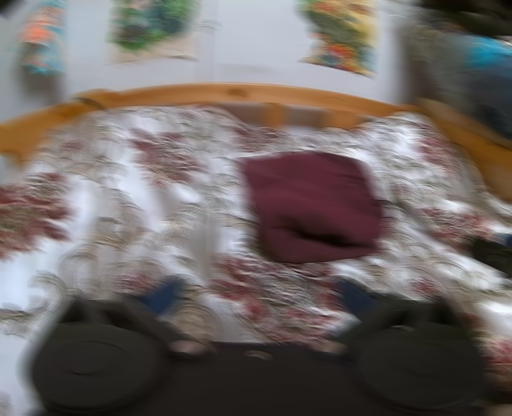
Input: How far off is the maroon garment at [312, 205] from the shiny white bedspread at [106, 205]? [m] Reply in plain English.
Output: Measured point to point, the shiny white bedspread at [106, 205] and the maroon garment at [312, 205] are 0.266 m apart.
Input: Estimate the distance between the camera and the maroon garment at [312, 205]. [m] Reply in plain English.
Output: Looking through the camera, the maroon garment at [312, 205] is about 0.280 m away.
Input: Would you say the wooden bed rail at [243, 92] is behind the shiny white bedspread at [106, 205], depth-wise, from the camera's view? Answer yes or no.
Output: Yes.
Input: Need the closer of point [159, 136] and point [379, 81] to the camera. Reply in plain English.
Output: Checking point [159, 136] against point [379, 81], the one with less depth is point [159, 136].
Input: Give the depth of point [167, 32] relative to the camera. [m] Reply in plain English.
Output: From the lens, point [167, 32] is about 0.498 m away.
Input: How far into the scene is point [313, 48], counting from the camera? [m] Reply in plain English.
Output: The distance between the camera and point [313, 48] comes out to 0.591 m.
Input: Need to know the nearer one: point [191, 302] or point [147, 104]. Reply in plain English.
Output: Between point [147, 104] and point [191, 302], the nearer to the camera turns out to be point [191, 302].
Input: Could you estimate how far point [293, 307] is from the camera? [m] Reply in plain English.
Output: In this image, the depth of point [293, 307] is roughly 0.237 m.
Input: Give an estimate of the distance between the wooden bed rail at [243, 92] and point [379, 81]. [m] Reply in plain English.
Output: The distance from the wooden bed rail at [243, 92] to point [379, 81] is 0.492 m.
